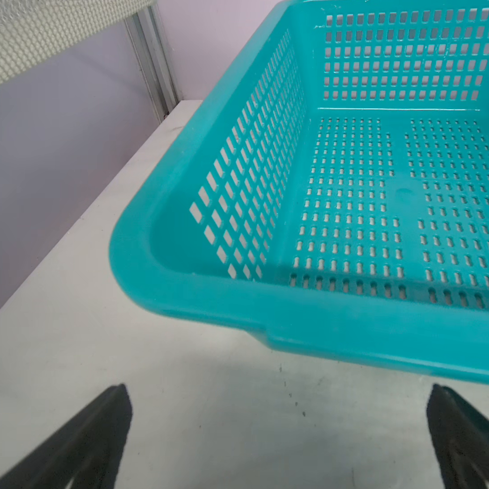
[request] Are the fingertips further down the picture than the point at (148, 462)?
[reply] no
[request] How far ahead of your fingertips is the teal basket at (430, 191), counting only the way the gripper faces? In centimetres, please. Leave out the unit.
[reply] 18.0
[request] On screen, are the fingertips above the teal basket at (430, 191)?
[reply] no
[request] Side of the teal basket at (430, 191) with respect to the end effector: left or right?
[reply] right
